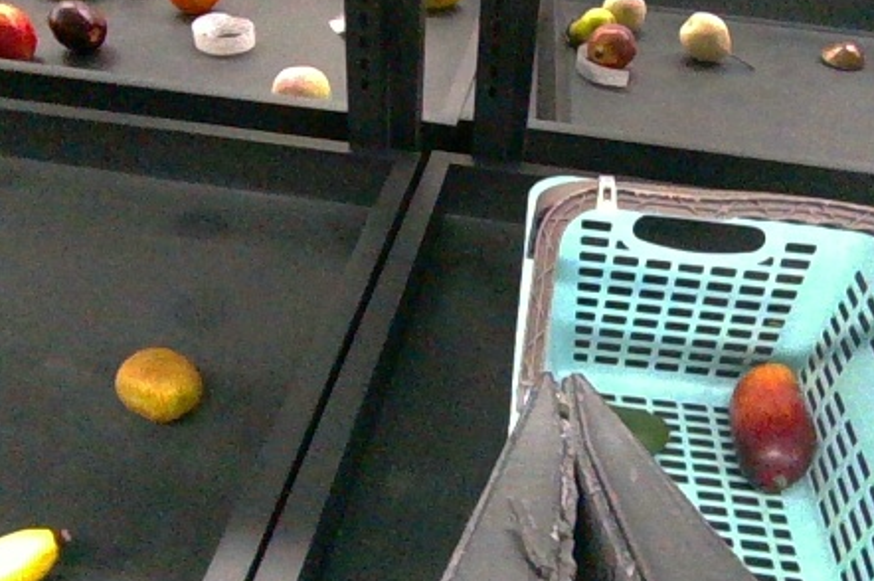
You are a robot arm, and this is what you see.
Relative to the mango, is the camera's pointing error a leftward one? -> Yes.
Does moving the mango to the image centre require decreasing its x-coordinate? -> Yes.
